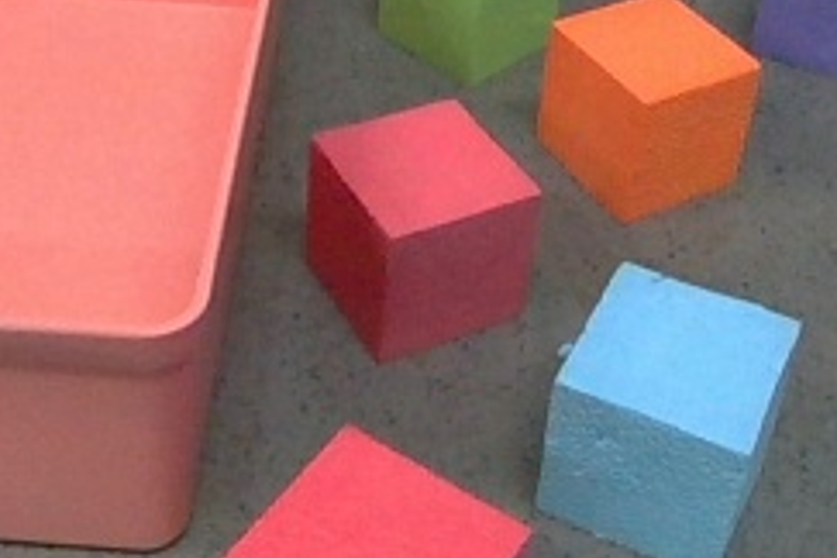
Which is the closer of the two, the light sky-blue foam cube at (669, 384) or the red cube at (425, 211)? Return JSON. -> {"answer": "light sky-blue foam cube"}
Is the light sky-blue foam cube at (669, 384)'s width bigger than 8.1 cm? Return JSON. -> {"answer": false}
